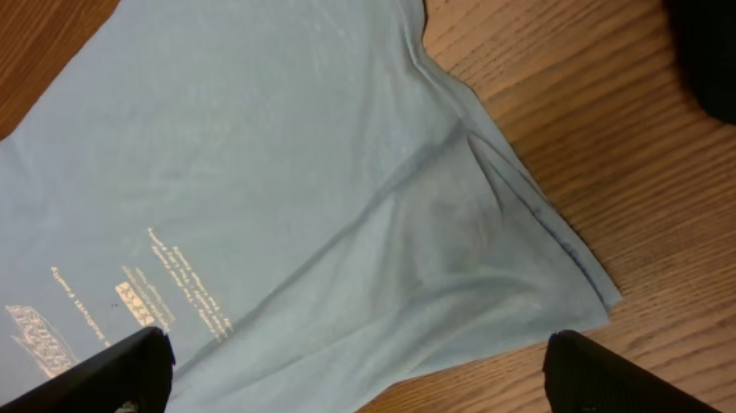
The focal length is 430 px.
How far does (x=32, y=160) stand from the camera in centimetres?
34.4

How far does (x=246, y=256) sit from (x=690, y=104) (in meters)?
0.278

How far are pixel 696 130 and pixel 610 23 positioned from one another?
6.8 centimetres

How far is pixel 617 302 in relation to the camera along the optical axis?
9.72 inches

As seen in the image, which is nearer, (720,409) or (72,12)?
(720,409)

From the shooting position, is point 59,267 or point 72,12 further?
point 59,267

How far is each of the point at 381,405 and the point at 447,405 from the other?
0.155ft

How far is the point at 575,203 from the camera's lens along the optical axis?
0.784 ft

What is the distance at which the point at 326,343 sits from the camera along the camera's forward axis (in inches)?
12.26

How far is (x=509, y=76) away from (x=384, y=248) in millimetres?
126

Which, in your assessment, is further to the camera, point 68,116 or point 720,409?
point 68,116

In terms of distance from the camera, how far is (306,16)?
251mm

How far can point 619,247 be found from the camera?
238 mm

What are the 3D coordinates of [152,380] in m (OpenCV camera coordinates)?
(-0.044, 0.035, 0.087)

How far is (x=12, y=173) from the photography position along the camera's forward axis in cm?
35.4

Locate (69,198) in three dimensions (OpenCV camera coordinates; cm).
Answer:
(-24.4, -0.7, 34.4)

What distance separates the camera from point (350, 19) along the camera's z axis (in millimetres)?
244

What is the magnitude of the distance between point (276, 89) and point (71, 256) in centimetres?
24.8

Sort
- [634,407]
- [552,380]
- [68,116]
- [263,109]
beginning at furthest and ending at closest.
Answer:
[68,116]
[263,109]
[552,380]
[634,407]

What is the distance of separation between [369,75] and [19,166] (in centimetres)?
31.3

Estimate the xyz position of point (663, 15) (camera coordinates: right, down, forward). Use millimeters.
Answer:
(140, -91, 204)

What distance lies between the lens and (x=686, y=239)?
0.228 metres

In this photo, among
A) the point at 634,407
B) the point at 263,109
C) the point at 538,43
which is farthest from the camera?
the point at 263,109
